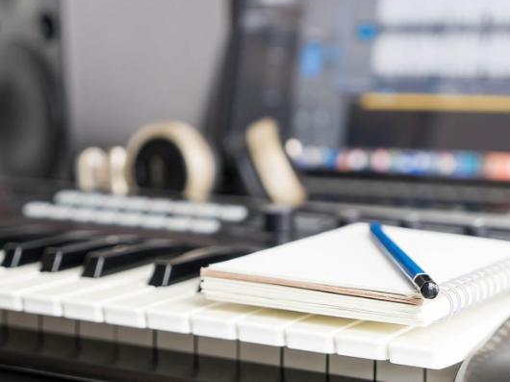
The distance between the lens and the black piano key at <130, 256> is 69 centimetres.
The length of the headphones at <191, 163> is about 18 centimetres.
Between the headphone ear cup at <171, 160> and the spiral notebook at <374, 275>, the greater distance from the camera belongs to the headphone ear cup.
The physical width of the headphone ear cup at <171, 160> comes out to 7 centimetres.
